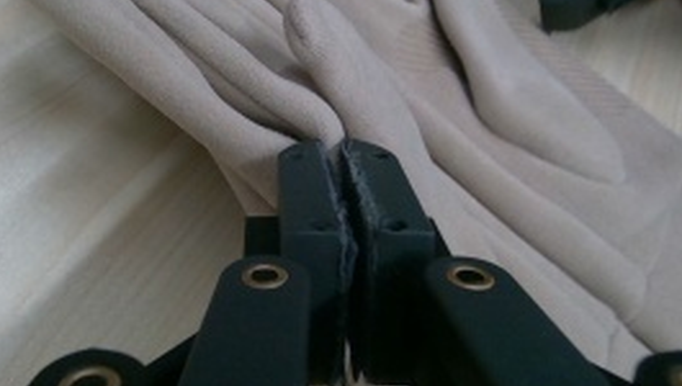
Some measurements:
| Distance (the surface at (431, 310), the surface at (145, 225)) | 8.7 centimeters |
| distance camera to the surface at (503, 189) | 17.6 centimeters |
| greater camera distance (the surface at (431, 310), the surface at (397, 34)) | The surface at (397, 34) |
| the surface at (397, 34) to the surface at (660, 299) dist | 11.7 centimeters |
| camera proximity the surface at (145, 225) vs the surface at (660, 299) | The surface at (145, 225) |
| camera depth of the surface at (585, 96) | 21.5 centimeters |
